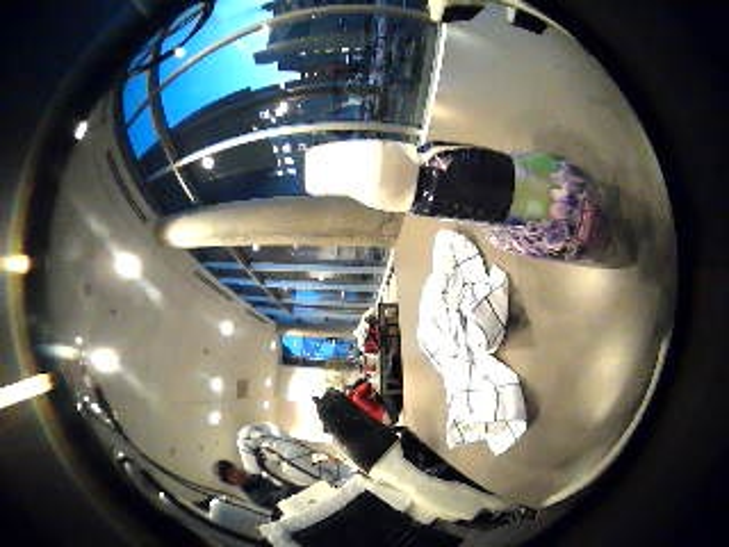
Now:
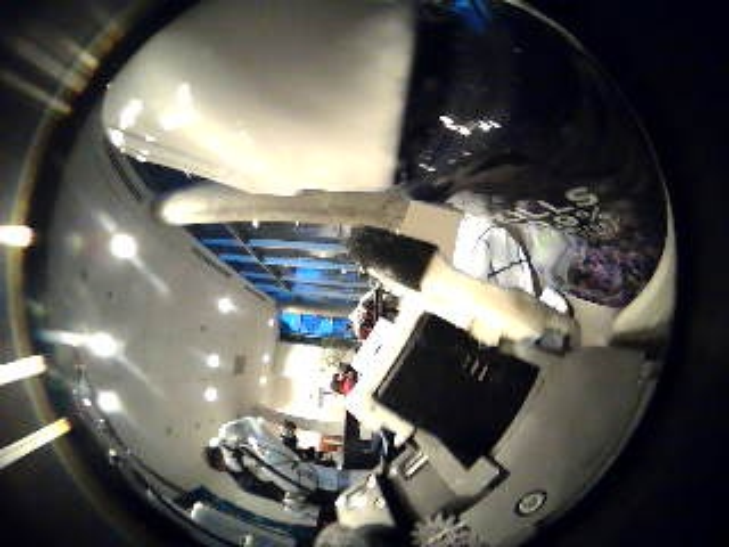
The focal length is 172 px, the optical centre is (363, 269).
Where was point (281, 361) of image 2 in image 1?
[284, 385]
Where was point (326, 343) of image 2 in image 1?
[330, 365]
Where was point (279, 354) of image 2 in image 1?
[281, 378]
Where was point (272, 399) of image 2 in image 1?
[276, 423]
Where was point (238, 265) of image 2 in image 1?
[238, 288]
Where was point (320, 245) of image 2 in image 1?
[318, 266]
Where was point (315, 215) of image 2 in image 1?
[315, 237]
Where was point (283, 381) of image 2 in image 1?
[287, 406]
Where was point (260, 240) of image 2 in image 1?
[261, 263]
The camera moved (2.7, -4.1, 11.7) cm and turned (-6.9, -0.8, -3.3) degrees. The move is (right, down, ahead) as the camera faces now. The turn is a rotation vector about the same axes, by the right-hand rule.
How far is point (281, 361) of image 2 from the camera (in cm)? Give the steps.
In image 1: (284, 385)
Lens distortion: too large to triangulate
Depth by eye ≈ 587.1 cm
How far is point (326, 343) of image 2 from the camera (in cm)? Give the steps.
In image 1: (330, 365)
Lens distortion: too large to triangulate
Depth by eye ≈ 644.5 cm
